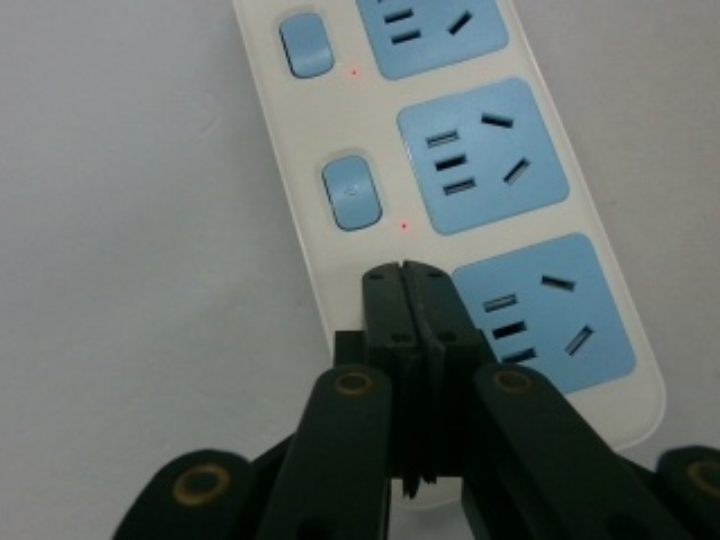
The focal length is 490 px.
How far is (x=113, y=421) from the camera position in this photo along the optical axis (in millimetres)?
140

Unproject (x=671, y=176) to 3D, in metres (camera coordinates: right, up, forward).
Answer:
(0.096, 0.029, 0.148)

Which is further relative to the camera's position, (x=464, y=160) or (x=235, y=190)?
(x=235, y=190)

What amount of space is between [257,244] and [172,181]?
3.4cm

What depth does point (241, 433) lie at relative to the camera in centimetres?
13.8

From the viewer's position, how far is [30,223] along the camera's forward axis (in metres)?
0.15

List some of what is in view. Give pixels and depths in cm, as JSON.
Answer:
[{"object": "power strip", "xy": [482, 158], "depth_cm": 12.0}]

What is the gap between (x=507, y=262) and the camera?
0.377 feet

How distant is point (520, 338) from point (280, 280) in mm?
71

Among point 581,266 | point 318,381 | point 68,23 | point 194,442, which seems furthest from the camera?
point 68,23

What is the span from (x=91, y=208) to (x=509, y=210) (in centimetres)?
12.4

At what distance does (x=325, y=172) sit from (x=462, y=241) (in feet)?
0.12

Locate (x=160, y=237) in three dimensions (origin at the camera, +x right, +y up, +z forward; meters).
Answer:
(-0.061, 0.010, 0.149)

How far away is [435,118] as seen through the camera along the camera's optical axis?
0.401ft

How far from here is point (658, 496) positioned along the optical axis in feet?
0.18

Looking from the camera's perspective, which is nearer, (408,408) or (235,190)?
(408,408)

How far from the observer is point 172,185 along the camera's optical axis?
0.15m

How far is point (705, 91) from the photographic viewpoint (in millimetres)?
153
